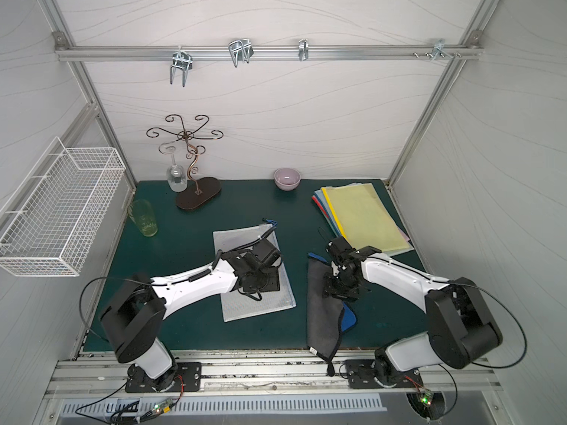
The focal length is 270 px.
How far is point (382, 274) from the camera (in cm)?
59.3
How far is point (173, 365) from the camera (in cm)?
64.2
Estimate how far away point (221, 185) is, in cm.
120.7
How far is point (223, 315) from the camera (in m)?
0.858
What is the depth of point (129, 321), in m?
0.459
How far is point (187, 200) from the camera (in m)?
1.138
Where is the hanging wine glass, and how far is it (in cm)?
(176, 181), 99.5 cm
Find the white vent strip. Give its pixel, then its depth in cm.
(351, 402), 71.7 cm
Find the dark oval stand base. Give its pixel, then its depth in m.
(199, 193), 1.185 m
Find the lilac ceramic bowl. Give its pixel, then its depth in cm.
(286, 179), 121.4 cm
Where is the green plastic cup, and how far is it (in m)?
(141, 213), 1.009 m
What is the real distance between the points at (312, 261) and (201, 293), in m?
0.515
